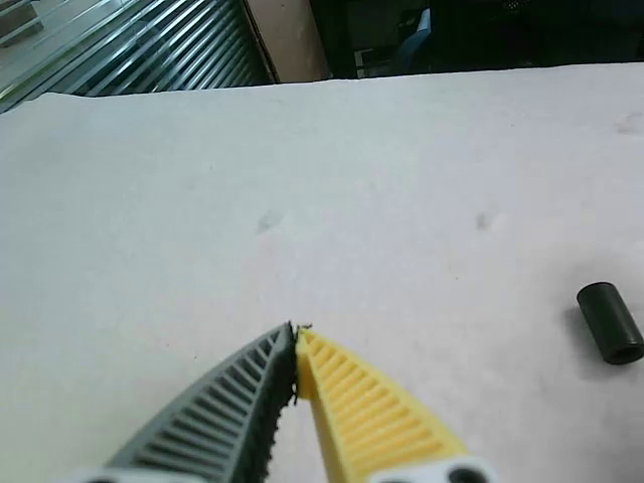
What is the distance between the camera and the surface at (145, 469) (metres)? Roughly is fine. Approx. 0.08 metres
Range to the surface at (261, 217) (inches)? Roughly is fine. Approx. 13 inches
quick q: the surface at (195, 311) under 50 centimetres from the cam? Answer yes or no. Yes
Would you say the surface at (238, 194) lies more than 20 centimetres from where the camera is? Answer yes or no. Yes
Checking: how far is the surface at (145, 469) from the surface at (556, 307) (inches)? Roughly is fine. Approx. 8 inches
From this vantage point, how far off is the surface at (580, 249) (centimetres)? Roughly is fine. Approx. 25 centimetres
